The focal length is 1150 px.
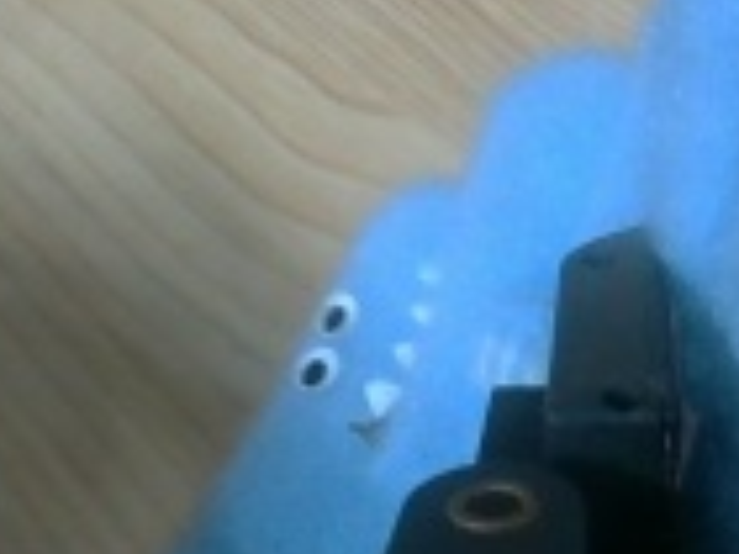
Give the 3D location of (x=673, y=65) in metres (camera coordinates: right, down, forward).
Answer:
(0.028, -0.019, 0.102)

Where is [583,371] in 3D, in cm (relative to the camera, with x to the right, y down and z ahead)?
(1.5, 0.6, 7.7)

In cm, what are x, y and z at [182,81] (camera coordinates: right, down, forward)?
(-2.9, -3.2, 19.8)

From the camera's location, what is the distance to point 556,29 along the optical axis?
0.157 metres

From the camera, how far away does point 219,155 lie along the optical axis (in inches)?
7.28

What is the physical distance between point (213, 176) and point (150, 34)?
0.124 feet

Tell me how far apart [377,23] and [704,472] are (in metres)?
0.110

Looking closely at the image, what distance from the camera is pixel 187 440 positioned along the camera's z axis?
164 millimetres

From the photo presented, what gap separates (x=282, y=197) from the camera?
0.569 ft

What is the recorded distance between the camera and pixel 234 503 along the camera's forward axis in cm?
14.1

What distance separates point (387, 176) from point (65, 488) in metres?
0.063

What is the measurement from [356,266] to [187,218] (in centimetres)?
4.5

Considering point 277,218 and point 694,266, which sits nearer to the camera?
point 694,266

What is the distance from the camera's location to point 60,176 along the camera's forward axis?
204 millimetres

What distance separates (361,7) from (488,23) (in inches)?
0.97

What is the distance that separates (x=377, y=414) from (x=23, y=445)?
0.074m

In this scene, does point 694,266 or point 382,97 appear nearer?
point 694,266

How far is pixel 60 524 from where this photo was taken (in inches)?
6.74

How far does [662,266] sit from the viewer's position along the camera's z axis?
3.65 inches

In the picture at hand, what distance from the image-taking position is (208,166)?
18.5 cm
